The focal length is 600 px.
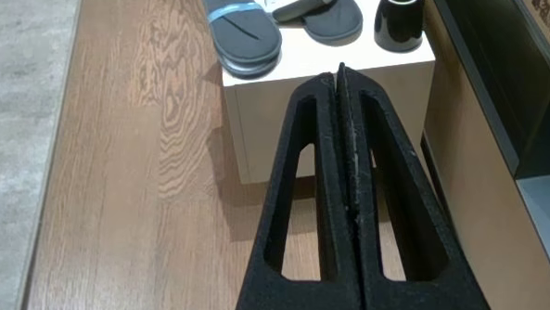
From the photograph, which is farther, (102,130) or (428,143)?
(102,130)

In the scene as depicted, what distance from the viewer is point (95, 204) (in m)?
1.40

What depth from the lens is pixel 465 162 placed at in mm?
1151

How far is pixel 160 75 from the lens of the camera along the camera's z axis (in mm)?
1649

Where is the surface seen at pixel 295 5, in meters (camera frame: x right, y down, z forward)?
(0.034, -0.281, 1.098)

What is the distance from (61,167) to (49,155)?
0.173ft

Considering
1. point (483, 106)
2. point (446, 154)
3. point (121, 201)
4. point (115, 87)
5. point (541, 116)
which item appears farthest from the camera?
point (115, 87)

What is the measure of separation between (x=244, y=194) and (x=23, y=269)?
1.631 ft

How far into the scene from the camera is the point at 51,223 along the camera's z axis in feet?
4.51

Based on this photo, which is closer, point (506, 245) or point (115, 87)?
point (506, 245)

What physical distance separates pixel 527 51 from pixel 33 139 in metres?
1.20

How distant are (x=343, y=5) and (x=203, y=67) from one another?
0.64 meters

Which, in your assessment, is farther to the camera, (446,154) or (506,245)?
(446,154)

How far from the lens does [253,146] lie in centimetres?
118.2

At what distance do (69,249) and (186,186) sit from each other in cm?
29.0

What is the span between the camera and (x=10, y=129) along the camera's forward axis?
155.3cm

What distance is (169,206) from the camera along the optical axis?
1384mm

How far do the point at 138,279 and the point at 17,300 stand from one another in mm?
248

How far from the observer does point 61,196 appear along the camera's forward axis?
141.6cm

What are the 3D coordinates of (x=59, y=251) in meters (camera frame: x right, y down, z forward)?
(-0.474, 0.207, 1.330)

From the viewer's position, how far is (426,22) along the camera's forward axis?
4.134ft

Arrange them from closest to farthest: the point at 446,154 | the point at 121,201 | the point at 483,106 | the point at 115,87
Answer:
the point at 483,106
the point at 446,154
the point at 121,201
the point at 115,87

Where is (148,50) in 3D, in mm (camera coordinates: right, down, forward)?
(-370, -305, 1719)
